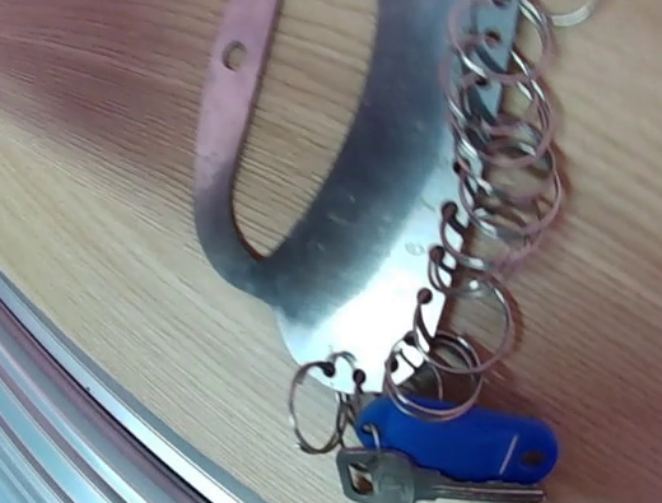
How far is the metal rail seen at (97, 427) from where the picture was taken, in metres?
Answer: I'd estimate 0.179 m.
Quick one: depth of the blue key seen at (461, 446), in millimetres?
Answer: Its depth is about 110 mm.
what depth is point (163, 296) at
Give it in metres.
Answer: Close to 0.157 m.
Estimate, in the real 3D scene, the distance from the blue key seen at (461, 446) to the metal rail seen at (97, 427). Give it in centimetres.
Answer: roughly 13.8 cm
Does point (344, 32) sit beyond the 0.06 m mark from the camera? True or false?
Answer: True
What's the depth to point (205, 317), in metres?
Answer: Looks like 0.150 m.
